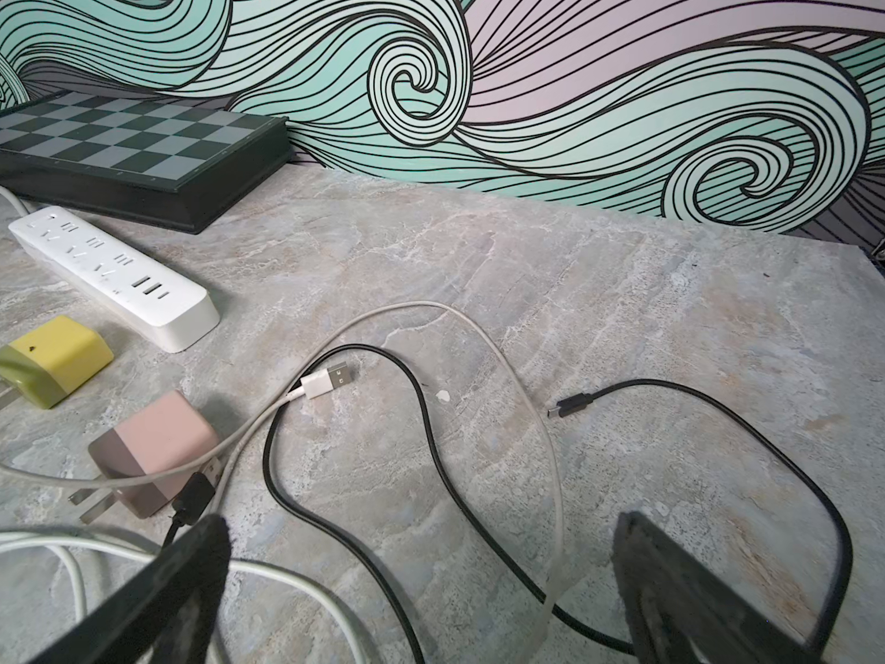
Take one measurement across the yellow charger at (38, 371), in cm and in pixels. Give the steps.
True size ~ 4.6 cm
Opposite edges: (20, 336), (56, 403)
Size in the image = sqrt((56 - 20)**2 + (403 - 336)**2) = 76 px
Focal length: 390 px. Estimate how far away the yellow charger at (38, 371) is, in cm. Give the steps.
Distance = focal length * true size / size in the image = 390 * 4.6 / 76 = 23.6 cm
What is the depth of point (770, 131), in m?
0.36
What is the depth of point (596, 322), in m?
0.28
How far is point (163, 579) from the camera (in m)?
0.08
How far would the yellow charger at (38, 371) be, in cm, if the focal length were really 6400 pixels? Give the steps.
Distance = focal length * true size / size in the image = 6400 * 4.6 / 76 = 387.4 cm
